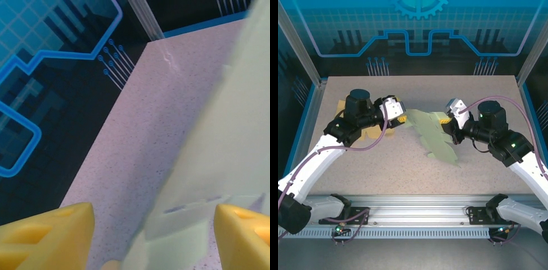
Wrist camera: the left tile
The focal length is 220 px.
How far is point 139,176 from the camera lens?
19.60 inches

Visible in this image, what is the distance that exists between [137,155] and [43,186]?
0.808 ft

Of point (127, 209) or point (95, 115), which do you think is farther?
point (95, 115)

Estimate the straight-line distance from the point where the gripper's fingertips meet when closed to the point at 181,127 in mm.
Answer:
431

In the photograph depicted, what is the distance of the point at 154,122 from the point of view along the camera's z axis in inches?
22.45

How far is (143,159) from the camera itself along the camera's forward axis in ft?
1.700

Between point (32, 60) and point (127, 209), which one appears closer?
point (127, 209)

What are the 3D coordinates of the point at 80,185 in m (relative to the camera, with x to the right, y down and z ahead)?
(-0.144, 0.134, 0.589)

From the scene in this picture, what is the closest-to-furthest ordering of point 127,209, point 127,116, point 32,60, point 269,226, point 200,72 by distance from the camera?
1. point 269,226
2. point 127,209
3. point 32,60
4. point 200,72
5. point 127,116

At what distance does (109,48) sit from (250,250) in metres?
0.714

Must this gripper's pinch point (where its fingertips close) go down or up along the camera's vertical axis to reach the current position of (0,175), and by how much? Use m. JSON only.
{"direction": "down", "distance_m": 0.052}

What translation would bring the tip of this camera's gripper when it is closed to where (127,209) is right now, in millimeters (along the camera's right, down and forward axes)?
(-24, 123, 374)

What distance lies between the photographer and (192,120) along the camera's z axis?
0.503 m

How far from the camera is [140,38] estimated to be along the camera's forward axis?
79.7cm

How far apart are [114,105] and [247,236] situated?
67.4 cm

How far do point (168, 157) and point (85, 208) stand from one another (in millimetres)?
407

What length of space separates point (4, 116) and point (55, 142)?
0.132 metres

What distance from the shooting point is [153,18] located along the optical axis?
78.4 centimetres

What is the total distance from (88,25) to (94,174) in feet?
1.381

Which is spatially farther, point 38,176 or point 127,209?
point 38,176

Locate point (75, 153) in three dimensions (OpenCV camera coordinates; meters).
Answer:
(-0.164, 0.051, 0.620)

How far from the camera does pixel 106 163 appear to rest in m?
0.581

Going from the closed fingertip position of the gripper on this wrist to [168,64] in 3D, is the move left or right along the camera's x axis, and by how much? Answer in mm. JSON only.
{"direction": "right", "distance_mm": 97}

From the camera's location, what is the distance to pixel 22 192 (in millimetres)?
521

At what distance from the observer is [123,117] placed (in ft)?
2.131

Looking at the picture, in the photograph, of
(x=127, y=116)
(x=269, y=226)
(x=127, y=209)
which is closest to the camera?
(x=269, y=226)

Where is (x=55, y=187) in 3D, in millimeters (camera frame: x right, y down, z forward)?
(-204, 135, 581)
